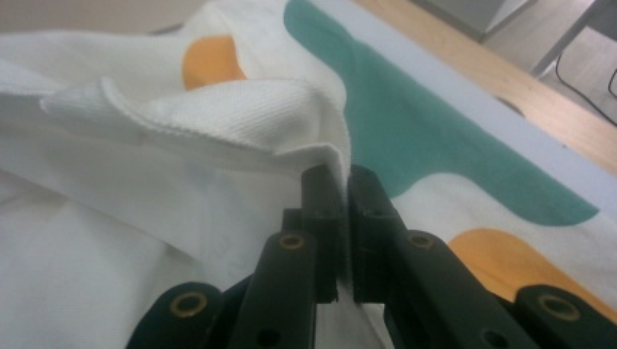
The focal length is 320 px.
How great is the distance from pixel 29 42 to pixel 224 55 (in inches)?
3.44

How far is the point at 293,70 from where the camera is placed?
20.4 cm

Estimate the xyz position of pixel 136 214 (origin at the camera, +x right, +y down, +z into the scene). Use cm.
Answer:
(-7.0, 1.7, 12.9)

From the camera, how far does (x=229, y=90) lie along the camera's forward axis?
99 millimetres

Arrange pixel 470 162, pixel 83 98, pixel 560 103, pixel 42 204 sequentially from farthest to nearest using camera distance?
pixel 560 103
pixel 470 162
pixel 42 204
pixel 83 98

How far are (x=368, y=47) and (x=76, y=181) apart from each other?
0.171 meters

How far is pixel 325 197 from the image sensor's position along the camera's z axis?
88 mm

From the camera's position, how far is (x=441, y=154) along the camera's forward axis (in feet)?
0.580

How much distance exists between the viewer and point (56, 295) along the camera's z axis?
4.26 inches

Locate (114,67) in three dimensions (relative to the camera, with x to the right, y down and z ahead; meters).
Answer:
(-0.099, -0.054, 0.160)

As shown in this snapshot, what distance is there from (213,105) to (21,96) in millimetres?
64

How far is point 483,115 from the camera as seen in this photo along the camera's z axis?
0.842ft

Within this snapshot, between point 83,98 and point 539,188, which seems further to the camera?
point 539,188

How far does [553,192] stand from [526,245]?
0.089 feet

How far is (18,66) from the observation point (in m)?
0.125

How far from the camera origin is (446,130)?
0.176 metres
